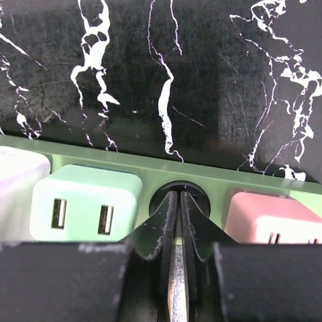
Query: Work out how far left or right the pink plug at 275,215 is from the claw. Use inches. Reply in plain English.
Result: Seen from the wrist camera, the pink plug at 275,215 is offset from the fingertips by 1.7 inches right.
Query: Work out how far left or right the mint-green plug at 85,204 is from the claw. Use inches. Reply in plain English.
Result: Seen from the wrist camera, the mint-green plug at 85,204 is offset from the fingertips by 1.5 inches left.
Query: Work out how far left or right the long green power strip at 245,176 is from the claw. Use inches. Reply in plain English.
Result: Seen from the wrist camera, the long green power strip at 245,176 is offset from the fingertips by 1.7 inches right.
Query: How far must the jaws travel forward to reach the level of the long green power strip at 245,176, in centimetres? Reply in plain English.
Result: The along-axis distance from the fingertips to the long green power strip at 245,176 works out to 2.2 centimetres.
